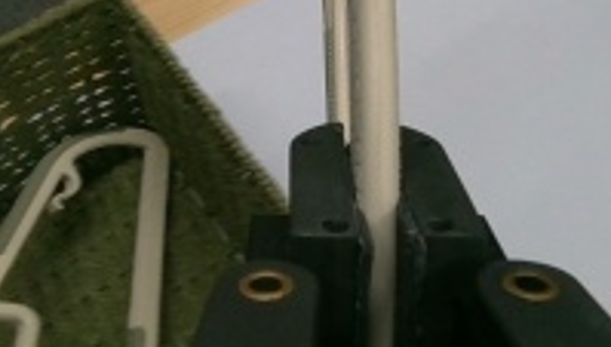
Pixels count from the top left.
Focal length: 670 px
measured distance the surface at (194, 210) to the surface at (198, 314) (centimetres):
6.5
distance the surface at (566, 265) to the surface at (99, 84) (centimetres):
29.2
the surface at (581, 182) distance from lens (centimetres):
42.7
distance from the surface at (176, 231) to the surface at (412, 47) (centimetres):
22.1
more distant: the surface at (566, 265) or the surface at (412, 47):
surface at (412, 47)
